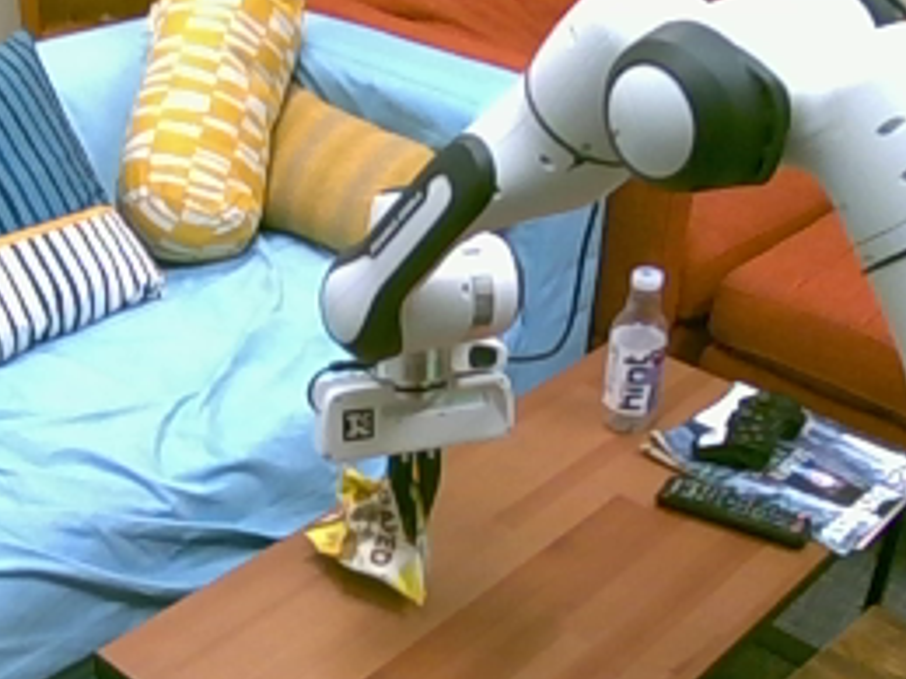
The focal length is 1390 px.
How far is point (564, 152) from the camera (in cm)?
99.1
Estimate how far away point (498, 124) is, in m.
1.017
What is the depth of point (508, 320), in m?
1.211
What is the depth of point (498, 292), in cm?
118.8
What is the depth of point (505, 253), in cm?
119.7
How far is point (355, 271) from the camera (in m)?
1.142
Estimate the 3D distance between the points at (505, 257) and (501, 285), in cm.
2.6
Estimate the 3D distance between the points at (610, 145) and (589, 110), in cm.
3.1
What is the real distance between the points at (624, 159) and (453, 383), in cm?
37.4
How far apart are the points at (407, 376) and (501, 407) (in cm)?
11.9
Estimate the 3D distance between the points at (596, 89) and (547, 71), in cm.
5.2
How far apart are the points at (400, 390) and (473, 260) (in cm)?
17.5
